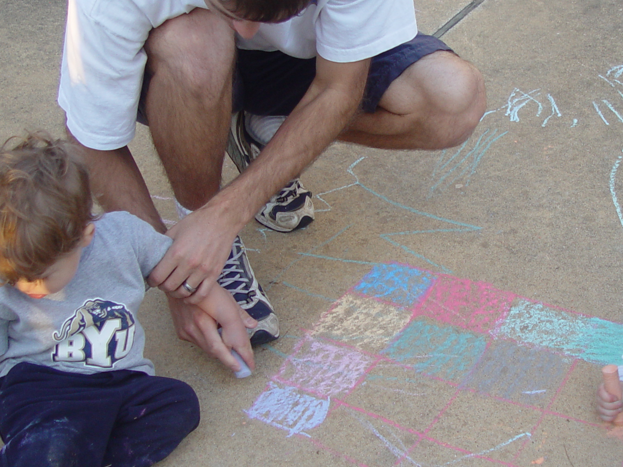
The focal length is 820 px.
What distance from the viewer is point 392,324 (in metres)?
1.72

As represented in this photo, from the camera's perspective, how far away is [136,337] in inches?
60.7

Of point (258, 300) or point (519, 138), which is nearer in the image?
point (258, 300)

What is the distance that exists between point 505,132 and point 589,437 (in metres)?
1.06

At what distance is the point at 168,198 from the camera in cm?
215

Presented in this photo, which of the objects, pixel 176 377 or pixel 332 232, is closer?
pixel 176 377

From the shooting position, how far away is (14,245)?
131 centimetres

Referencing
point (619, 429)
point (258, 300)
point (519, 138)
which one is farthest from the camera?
point (519, 138)

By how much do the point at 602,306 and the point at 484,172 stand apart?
1.87ft

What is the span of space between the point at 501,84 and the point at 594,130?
0.35 m

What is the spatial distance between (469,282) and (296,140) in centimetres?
49

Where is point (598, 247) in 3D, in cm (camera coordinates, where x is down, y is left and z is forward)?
(3, -66, 184)

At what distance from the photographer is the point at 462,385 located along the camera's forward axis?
156 cm

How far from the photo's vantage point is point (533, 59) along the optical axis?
257 centimetres

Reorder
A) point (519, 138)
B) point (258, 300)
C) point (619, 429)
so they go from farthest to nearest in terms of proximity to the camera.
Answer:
point (519, 138), point (258, 300), point (619, 429)

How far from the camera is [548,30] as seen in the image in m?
2.72

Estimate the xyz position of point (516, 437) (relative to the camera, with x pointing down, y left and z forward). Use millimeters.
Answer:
(368, -369, 1450)

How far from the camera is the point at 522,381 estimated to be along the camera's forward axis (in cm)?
156

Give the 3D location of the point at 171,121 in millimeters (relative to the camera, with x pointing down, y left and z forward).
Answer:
(-223, 275, 1668)

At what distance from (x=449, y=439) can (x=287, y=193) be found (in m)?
0.76

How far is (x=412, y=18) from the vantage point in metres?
1.78

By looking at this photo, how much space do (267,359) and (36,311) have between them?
46cm

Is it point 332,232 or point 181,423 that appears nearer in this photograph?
point 181,423
